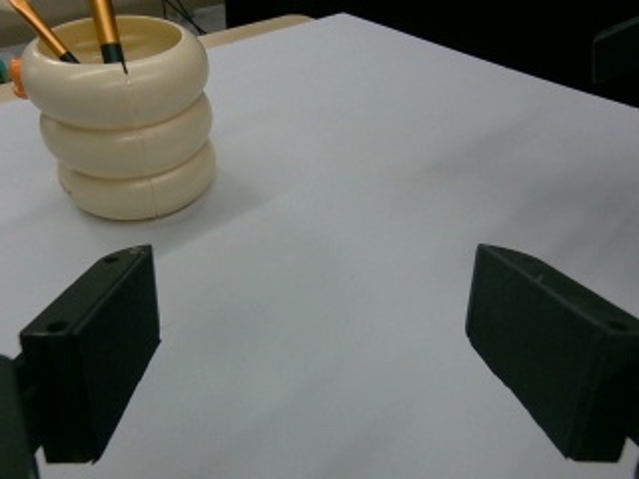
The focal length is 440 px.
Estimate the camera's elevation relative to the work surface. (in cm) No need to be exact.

19cm.

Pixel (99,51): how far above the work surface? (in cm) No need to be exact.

8cm.

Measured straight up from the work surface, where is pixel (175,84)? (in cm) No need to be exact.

9cm.

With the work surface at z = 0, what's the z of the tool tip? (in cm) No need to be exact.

10cm.

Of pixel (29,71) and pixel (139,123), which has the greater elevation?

Pixel (29,71).

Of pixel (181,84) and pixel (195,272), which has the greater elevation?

Pixel (181,84).

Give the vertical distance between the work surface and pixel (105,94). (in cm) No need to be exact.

9cm.

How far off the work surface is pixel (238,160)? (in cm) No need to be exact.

0cm.

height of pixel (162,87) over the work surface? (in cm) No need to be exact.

9cm.

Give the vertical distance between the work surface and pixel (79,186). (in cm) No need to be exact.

3cm.

